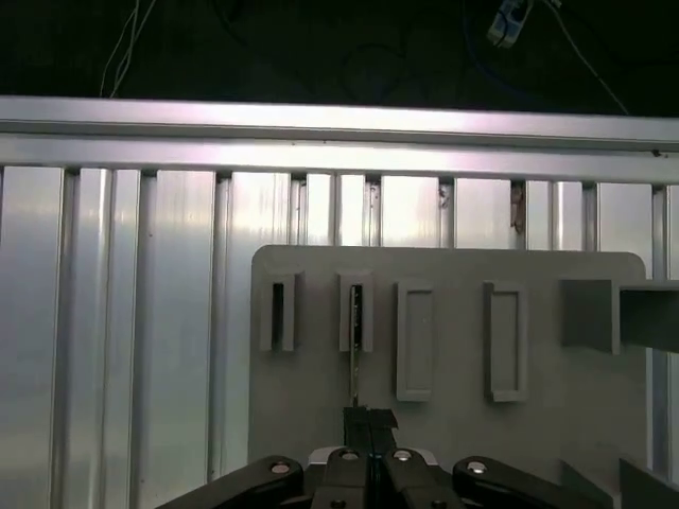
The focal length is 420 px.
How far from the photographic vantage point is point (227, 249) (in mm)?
223

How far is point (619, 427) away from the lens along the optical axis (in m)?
0.217

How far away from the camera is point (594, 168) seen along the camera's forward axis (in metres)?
0.231

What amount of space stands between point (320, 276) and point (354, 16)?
1.078m

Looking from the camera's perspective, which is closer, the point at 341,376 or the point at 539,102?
the point at 341,376

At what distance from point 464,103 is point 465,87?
4.2 cm

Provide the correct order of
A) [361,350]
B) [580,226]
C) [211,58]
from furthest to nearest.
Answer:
[211,58] → [580,226] → [361,350]

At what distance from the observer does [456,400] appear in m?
0.215

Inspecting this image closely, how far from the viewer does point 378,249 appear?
217 millimetres

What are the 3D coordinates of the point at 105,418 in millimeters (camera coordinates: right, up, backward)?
(-121, -82, -217)

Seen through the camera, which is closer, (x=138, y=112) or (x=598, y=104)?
(x=138, y=112)

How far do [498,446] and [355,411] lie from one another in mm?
103

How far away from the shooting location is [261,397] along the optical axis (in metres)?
0.213

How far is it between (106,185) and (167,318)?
0.078m

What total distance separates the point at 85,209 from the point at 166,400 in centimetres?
10.9

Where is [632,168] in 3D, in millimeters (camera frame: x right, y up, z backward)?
(164, 52, -231)

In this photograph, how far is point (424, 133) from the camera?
228mm

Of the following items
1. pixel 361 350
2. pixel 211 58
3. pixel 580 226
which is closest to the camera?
pixel 361 350

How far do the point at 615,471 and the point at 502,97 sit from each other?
3.477 ft

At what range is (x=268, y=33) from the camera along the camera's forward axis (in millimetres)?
1071

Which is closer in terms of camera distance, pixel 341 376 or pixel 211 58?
pixel 341 376

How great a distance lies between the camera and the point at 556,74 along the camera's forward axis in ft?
3.589

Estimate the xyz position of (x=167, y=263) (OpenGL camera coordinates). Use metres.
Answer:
(-0.090, -0.001, -0.221)
